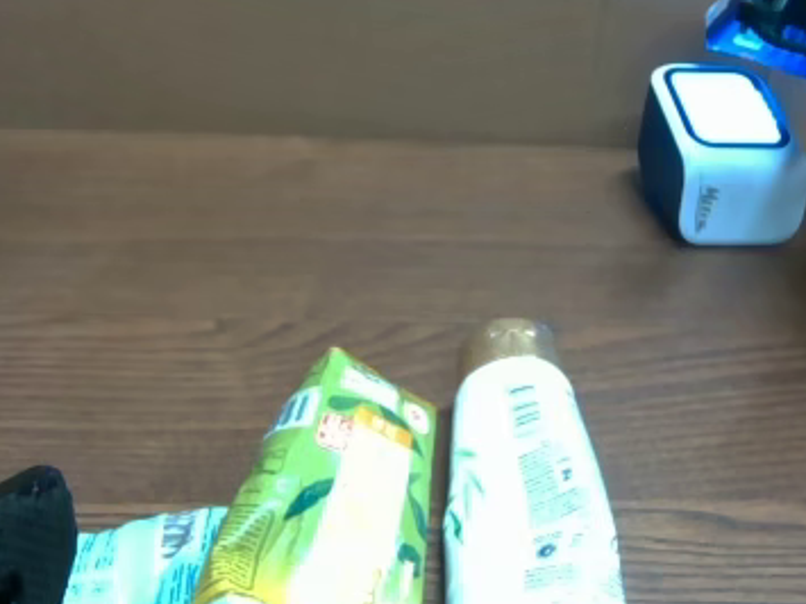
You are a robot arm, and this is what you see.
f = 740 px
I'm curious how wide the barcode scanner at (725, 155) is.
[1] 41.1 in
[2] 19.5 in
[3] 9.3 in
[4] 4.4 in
[4]
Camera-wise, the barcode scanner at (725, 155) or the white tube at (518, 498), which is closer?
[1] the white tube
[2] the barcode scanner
[1]
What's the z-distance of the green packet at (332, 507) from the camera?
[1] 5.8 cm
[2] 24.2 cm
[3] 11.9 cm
[2]
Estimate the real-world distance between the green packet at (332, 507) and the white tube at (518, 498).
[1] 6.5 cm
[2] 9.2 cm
[1]
